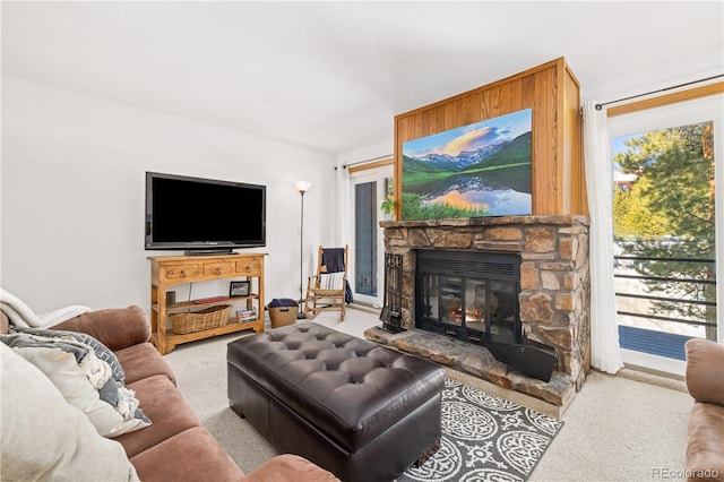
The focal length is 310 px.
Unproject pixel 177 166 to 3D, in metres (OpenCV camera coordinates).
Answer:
(-2.01, -0.80, 3.35)

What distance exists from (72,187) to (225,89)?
164 centimetres

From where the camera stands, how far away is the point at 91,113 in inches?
113

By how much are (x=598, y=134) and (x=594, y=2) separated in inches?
39.8

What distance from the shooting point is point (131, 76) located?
8.27 feet

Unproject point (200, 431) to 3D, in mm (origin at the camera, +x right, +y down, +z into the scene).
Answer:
(-586, 693, 1120)

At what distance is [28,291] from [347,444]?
10.2 ft

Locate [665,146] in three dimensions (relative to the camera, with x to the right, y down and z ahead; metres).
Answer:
(2.34, -0.73, 2.38)

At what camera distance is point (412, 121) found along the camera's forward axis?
10.5 ft

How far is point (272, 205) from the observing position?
13.5 feet

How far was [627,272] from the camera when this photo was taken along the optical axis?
2570 mm

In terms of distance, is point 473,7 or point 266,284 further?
point 266,284

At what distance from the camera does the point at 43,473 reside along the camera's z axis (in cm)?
52

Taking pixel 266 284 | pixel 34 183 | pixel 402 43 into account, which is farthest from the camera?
pixel 266 284

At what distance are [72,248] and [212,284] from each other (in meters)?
1.25

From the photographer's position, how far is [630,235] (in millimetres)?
2520

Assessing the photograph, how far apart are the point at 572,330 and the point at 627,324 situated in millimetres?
875

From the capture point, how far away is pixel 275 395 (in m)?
1.53

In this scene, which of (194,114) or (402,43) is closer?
(402,43)

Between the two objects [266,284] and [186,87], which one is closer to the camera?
[186,87]

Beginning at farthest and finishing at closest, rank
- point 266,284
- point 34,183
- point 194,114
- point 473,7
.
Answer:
point 266,284 > point 194,114 > point 34,183 > point 473,7

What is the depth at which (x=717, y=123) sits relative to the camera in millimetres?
2158

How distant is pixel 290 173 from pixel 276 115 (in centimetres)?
105
